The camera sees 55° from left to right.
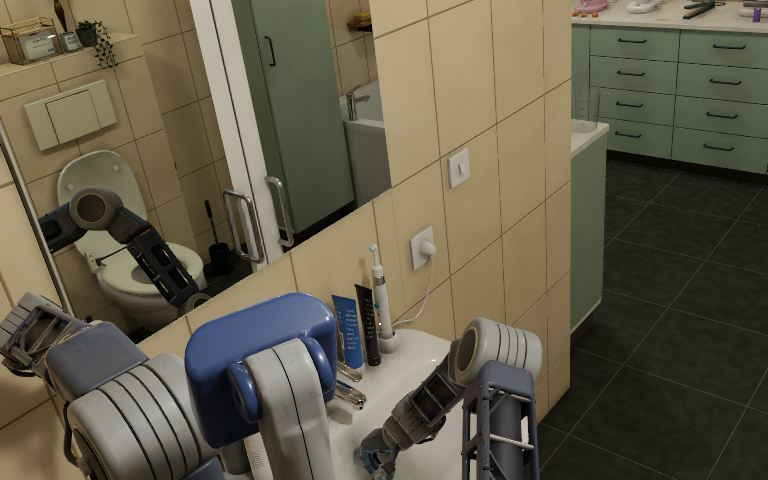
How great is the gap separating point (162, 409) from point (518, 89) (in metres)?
1.573

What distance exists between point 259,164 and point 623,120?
337.9 centimetres

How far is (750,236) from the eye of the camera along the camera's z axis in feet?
11.500

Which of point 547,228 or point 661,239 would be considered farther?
point 661,239

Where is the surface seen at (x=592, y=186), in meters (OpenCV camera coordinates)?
(0.763, -0.196, 2.694)

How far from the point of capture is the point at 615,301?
3.168m

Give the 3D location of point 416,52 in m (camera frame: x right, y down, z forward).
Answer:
(0.070, -0.405, 1.591)

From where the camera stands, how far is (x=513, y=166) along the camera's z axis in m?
2.029

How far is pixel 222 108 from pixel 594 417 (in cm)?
188.1

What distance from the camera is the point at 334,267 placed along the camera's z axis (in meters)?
1.542

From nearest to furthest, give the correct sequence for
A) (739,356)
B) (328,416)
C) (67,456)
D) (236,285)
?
(67,456) → (236,285) → (328,416) → (739,356)

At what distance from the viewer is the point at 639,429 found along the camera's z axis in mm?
2498

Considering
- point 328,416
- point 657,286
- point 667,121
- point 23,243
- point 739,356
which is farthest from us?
point 667,121

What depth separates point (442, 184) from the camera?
70.21 inches

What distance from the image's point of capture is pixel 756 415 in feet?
8.176

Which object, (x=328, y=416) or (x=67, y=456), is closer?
(x=67, y=456)

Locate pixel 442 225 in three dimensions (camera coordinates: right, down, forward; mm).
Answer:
(145, -36, 1822)

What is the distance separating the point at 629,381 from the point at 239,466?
5.905 feet

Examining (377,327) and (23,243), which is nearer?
(23,243)

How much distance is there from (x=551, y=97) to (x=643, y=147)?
2.351 metres

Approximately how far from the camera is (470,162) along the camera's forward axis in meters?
1.855

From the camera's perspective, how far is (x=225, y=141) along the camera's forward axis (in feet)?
4.067

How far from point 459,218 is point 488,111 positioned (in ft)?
0.921
